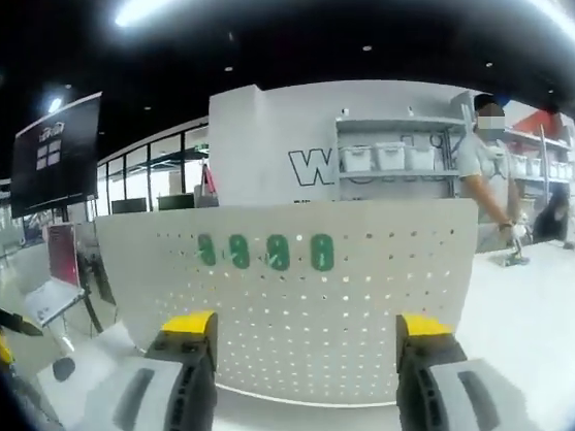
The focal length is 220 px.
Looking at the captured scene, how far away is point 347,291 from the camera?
0.242 meters

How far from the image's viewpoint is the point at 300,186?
2.773 meters

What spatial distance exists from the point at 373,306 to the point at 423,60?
9.515 feet

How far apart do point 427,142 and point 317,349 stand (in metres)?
2.832

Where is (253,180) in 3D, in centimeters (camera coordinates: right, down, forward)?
(-43.5, -43.8, 274.1)

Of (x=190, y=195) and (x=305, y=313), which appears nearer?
(x=305, y=313)

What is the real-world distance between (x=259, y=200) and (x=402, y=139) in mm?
1958

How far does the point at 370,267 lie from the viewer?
231mm

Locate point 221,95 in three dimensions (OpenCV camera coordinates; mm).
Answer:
(-979, -1719, 2706)

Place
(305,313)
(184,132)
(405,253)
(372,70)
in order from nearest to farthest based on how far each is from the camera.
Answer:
1. (405,253)
2. (305,313)
3. (372,70)
4. (184,132)

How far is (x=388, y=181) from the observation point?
8.108 feet

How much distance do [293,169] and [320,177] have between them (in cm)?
36.2

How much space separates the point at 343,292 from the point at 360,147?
1954 mm

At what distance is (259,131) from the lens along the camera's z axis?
2.681m

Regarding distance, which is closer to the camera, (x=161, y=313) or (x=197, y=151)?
(x=161, y=313)

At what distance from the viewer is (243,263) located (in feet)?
0.887

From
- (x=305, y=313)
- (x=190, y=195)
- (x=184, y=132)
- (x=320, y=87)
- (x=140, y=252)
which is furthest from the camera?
(x=184, y=132)

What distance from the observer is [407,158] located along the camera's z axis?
1810 millimetres

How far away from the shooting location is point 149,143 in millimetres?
4063

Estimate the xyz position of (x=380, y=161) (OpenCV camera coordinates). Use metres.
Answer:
(0.878, -0.519, 1.904)

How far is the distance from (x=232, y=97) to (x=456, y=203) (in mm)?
3116

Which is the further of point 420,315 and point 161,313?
point 161,313

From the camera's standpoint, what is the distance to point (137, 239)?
0.324 m
